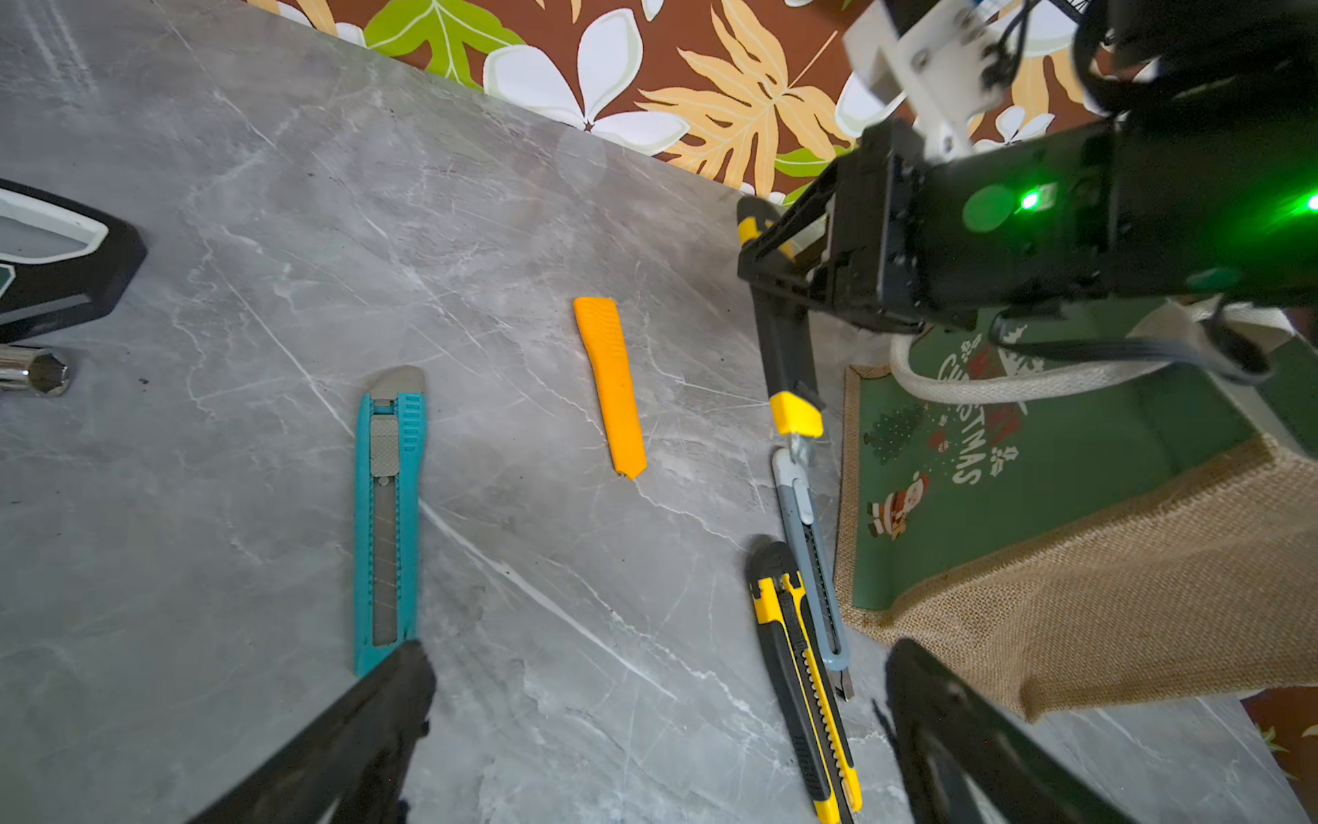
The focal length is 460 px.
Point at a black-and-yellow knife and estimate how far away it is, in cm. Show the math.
Position in the image: (789, 647)
Endpoints: (777, 692), (826, 679)
Apparent span = sqrt((826 - 777)^2 + (692 - 679)^2) = 51 px
Actual span: about 3.3 cm
Depth = focal length * actual span / apparent span = 460 * 3.3 / 51 = 29.8 cm
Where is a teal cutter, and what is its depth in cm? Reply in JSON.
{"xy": [391, 419], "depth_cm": 25.8}
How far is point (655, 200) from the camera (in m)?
0.50
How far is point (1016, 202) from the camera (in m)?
0.16
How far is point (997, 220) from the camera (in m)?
0.16
